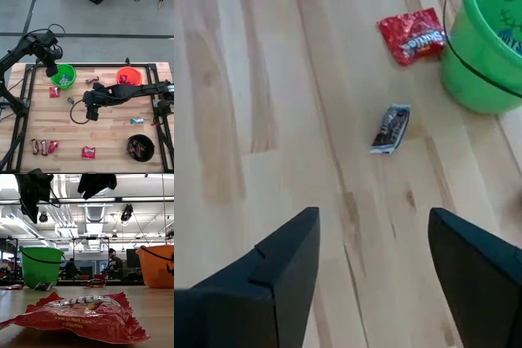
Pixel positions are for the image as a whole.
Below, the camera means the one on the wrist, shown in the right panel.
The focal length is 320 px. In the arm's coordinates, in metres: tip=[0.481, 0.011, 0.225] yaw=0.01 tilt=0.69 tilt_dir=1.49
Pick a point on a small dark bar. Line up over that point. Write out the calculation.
Small dark bar: pixel (389, 128)
Where the gripper would land: (348, 260)
Error right in the picture ≈ 0.044 m
Error up in the picture ≈ 0.141 m
Picture right, in the arm's axes = (cos(yaw), sin(yaw)) = (cos(0.01), sin(0.01)) = (1.000, 0.010)
Picture up, in the arm's axes = (-sin(yaw), cos(yaw)) = (-0.010, 1.000)
Move = error right × picture right + error up × picture up = 0.044 × (1.000, 0.010) + 0.141 × (-0.010, 1.000) = (0.043, 0.141) m
New position = tip + move = (0.481, 0.011) + (0.043, 0.141) = (0.524, 0.152) m
Distance to move = √(0.043² + 0.141²) = 0.147 m
Lined up before the move (within 0.02 m)? 0.147 ≥ 0.02, so no
